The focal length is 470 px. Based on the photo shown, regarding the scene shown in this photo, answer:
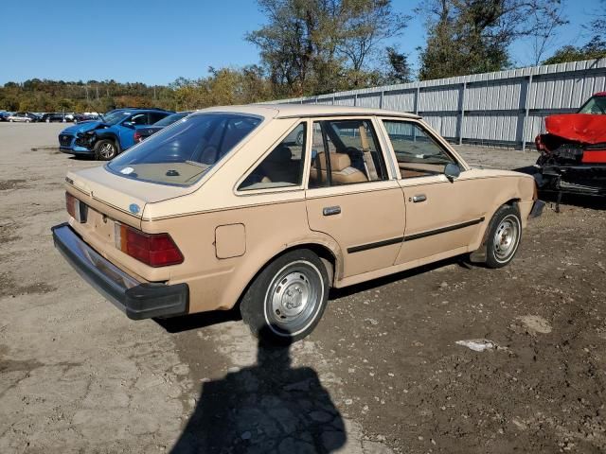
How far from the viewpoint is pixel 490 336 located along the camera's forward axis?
3623 mm

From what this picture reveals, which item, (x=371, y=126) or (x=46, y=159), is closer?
(x=371, y=126)

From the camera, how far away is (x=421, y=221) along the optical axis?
401cm

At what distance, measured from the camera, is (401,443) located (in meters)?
2.46

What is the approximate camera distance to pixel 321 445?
2.43 m

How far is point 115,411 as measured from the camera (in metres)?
2.66

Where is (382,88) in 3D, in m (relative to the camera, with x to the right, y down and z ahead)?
(3.54, -6.21, 21.17)

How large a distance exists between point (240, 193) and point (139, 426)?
1.44 m

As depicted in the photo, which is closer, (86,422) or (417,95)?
(86,422)

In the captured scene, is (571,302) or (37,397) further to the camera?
(571,302)

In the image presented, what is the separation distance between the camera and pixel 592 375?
121 inches

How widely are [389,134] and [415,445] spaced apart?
2415 mm

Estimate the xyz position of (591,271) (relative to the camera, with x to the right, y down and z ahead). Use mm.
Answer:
(3036, 474, 4984)

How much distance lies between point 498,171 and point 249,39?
48685mm

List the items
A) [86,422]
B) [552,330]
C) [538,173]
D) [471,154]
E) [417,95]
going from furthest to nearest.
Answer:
[417,95] > [471,154] > [538,173] > [552,330] > [86,422]

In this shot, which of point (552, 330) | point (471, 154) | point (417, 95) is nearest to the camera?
point (552, 330)

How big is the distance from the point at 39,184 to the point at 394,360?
9211mm

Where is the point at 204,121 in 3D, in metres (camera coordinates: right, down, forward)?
(-0.81, -0.86, 3.87)

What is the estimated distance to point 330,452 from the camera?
2.39m

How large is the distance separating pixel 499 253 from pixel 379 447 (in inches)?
128

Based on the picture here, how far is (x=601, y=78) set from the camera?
11.9 metres

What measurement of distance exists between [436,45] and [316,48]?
16753 millimetres

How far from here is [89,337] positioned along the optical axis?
11.5 ft
